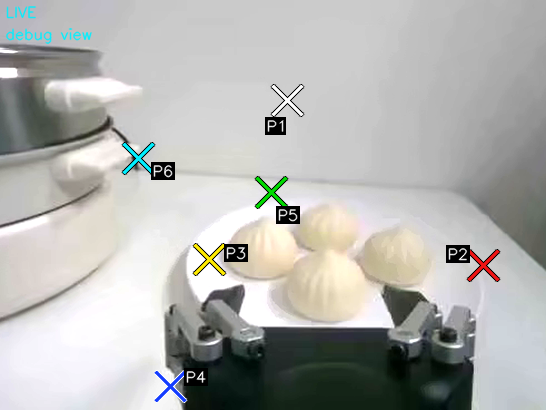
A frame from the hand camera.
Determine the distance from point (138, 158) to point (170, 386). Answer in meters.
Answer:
roughly 0.528 m
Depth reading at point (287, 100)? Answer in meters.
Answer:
roughly 0.654 m
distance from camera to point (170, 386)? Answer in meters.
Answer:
roughly 0.276 m
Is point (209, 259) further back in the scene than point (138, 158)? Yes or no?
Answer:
no
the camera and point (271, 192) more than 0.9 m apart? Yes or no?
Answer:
no
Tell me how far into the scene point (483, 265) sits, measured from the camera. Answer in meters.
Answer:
roughly 0.454 m
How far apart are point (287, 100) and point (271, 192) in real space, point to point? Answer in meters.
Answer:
roughly 0.166 m
